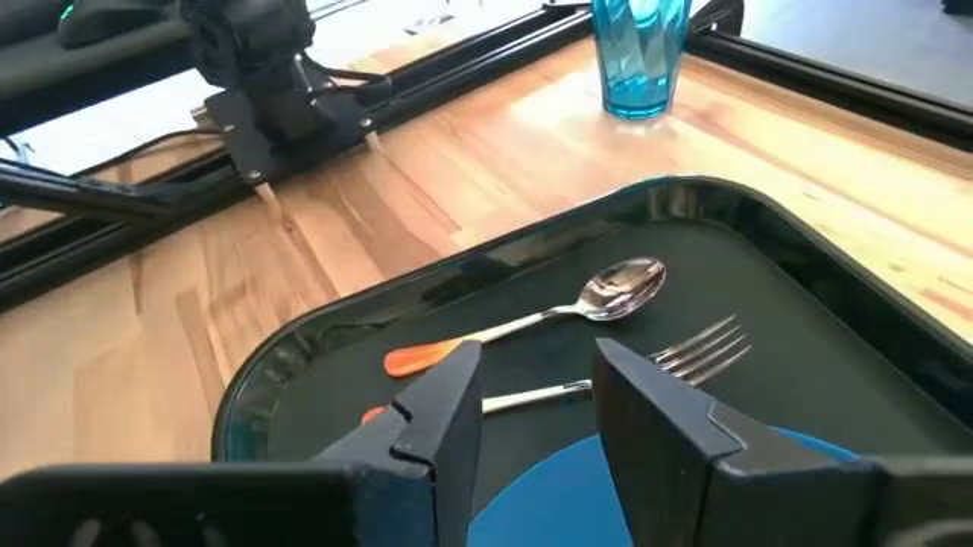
If only the left half of the picture were kept, would the fork at (700, 353) be cropped out?
Answer: yes
If each half of the frame held a separate inventory, which half's inventory, left or right, would contain the fork at (700, 353)?
Answer: right
